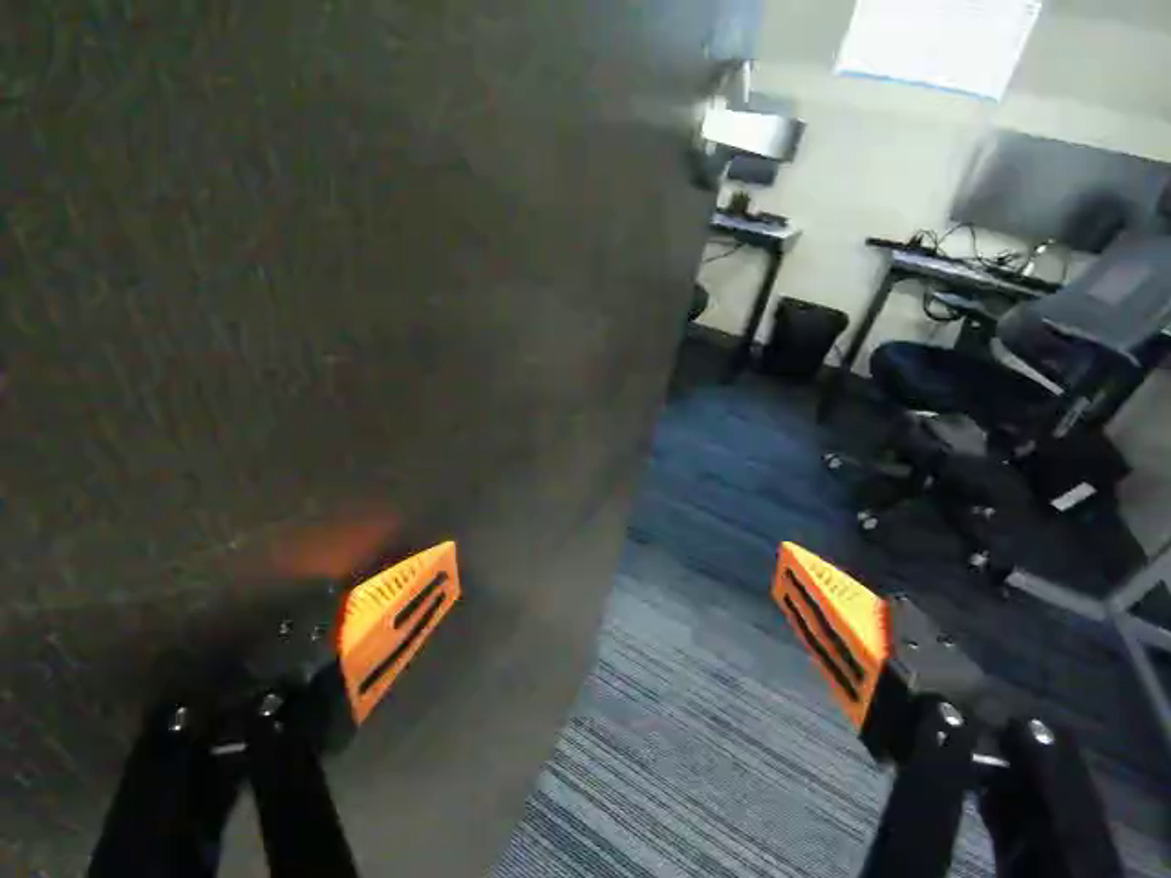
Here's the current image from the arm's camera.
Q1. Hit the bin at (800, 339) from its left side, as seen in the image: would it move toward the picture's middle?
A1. No.

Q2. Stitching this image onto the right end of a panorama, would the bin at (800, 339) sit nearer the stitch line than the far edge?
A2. No.

